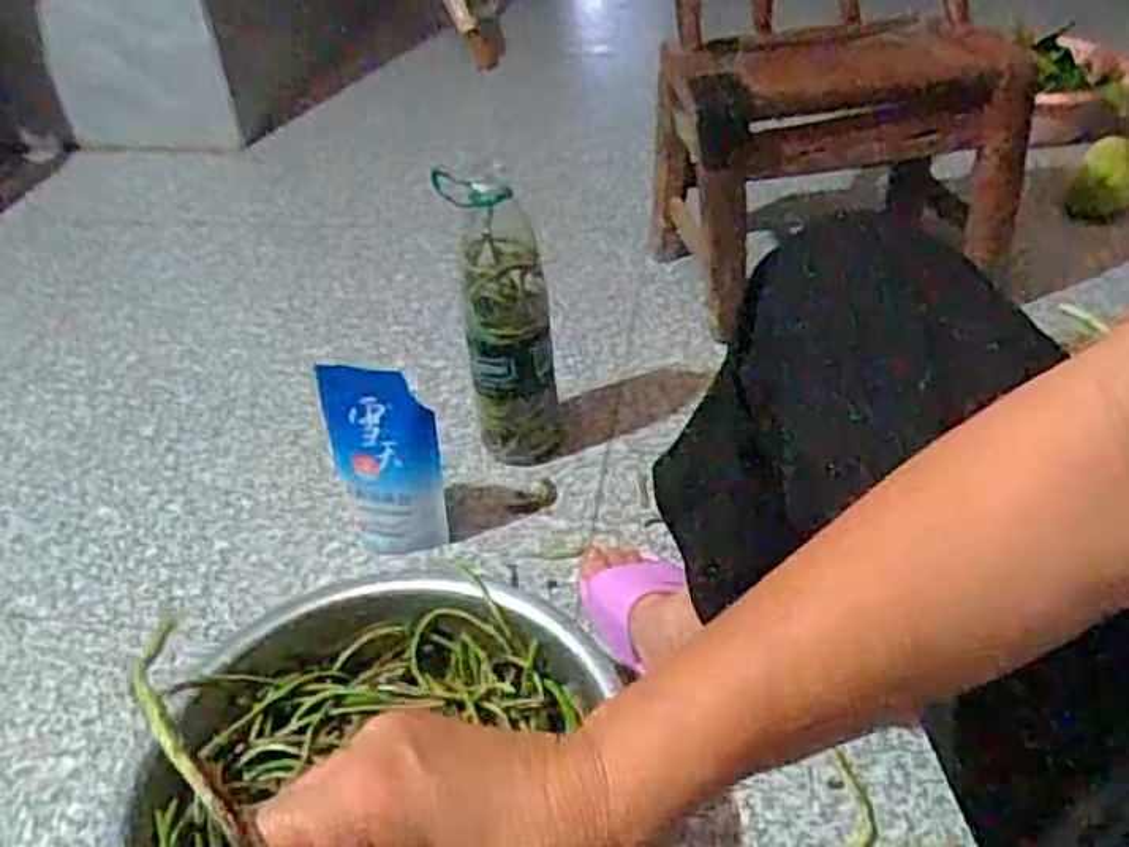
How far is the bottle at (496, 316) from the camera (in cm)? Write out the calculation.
Edges: (475, 175), (532, 465)
Physical size: about 29.9 cm
Size in pixels = sqrt((532 - 475)^2 + (465 - 175)^2) = 296 px
Focal length: about 950 px
Depth = focal length * physical size / size in pixels = 950 * 29.9 / 296 = 96.0 cm
